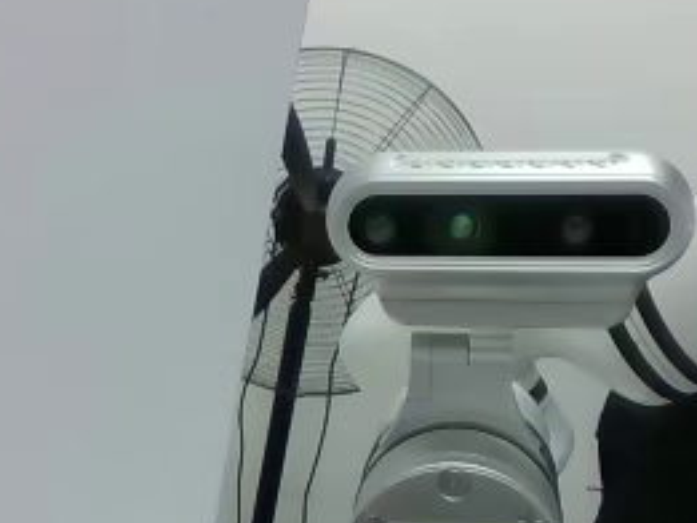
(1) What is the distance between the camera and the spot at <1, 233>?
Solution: 78.1 centimeters
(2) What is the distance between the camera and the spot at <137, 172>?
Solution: 78.1 centimeters
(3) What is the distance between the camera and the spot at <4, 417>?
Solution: 78.8 centimeters
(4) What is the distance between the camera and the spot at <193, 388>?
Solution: 79.2 centimeters
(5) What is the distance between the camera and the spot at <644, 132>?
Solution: 222.1 centimeters
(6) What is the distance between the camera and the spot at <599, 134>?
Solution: 222.0 centimeters
